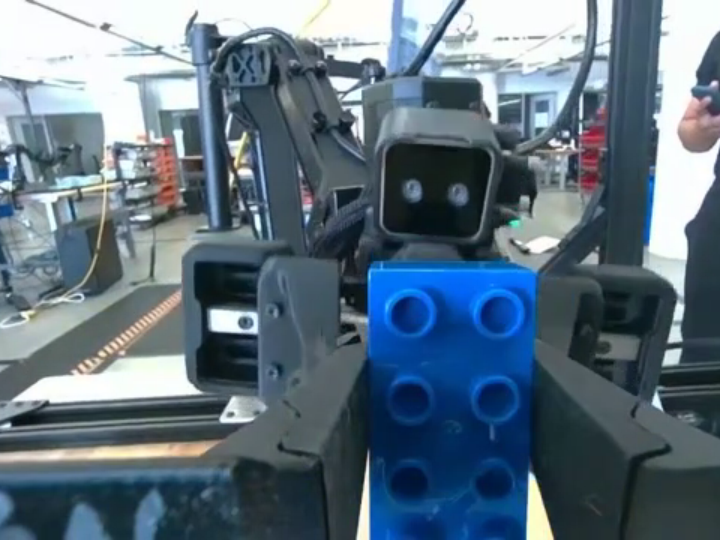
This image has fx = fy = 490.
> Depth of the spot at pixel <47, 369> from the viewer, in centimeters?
269.1 centimeters.
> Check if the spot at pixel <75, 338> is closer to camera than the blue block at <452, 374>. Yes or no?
No.
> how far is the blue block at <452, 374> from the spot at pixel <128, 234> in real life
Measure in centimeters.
513.0 centimeters.
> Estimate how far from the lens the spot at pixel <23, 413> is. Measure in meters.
0.613 meters.
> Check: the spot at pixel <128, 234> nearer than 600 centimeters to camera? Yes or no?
Yes.
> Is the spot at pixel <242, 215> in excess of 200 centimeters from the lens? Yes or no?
No.
